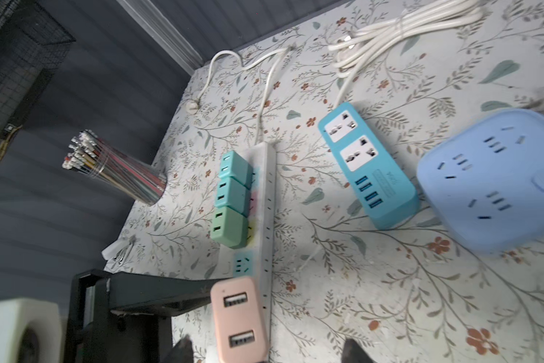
Query: If a person described the white power strip seen at (267, 210) as being to the left of the teal strip seen at (369, 168) here, did they make an error?
Result: No.
Query: If the white power strip seen at (267, 210) tows the teal strip seen at (369, 168) behind it, which way is the pair heading in the image, right or left?
Result: Left.
Query: Using pixel coordinates with the origin at the top-left corner, does the blue square socket block seen at (513, 179) have a smaller x value than the empty blue-faced socket seen at (243, 262)?
Result: No.
Query: If the empty blue-faced socket seen at (243, 262) tows the blue square socket block seen at (513, 179) behind it, which way is the pair heading in the image, right or left?
Result: Left.
